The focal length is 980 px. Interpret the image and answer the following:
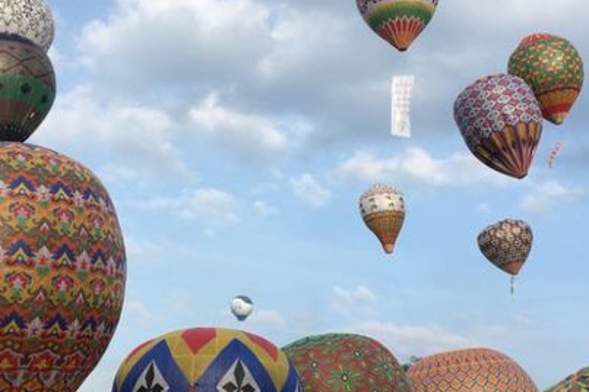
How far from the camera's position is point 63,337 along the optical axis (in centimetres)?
1955

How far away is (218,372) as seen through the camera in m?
20.8

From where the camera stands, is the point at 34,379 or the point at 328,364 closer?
the point at 34,379

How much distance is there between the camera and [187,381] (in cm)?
2070

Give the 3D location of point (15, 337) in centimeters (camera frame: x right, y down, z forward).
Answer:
(-547, 276, 1890)

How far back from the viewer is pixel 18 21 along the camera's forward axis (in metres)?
29.2

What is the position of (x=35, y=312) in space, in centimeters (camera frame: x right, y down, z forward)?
(-507, 228, 1895)

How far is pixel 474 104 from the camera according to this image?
36.5m

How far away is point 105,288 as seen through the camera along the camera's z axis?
2051 cm

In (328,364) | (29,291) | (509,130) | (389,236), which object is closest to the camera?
(29,291)

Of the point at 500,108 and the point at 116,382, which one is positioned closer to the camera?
the point at 116,382

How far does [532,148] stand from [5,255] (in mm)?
22785

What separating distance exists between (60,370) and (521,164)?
21668mm

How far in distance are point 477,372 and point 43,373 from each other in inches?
726

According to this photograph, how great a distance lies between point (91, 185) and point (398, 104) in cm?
1898

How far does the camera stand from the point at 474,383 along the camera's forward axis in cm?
3340

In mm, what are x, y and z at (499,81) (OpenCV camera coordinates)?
(7466, -4177, 36356)

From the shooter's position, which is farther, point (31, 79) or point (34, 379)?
point (31, 79)

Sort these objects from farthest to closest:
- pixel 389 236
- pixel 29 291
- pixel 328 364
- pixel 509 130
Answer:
pixel 389 236, pixel 509 130, pixel 328 364, pixel 29 291

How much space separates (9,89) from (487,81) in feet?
59.1

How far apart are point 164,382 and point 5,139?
10352mm

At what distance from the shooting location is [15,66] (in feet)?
87.0

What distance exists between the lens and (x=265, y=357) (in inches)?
853
